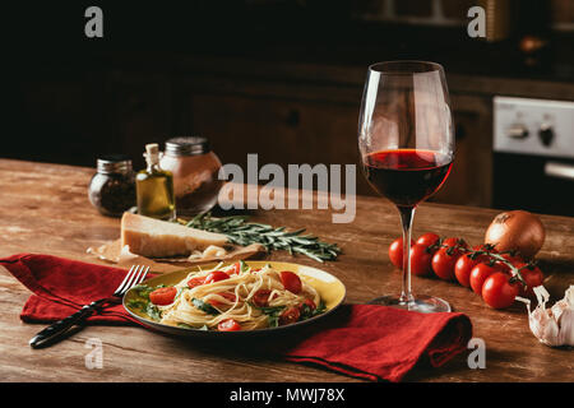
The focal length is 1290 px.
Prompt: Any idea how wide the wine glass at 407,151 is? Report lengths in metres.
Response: About 0.083 metres.

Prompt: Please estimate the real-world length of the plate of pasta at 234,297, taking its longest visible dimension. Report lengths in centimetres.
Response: About 20.1 centimetres.

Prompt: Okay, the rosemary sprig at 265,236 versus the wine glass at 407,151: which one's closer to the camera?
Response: The wine glass.

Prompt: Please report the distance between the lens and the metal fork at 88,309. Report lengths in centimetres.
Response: About 119.8 centimetres.

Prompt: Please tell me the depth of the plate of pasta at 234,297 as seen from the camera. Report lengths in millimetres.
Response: About 1173 millimetres.

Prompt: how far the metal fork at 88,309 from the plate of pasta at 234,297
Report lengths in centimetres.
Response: About 13.9 centimetres.

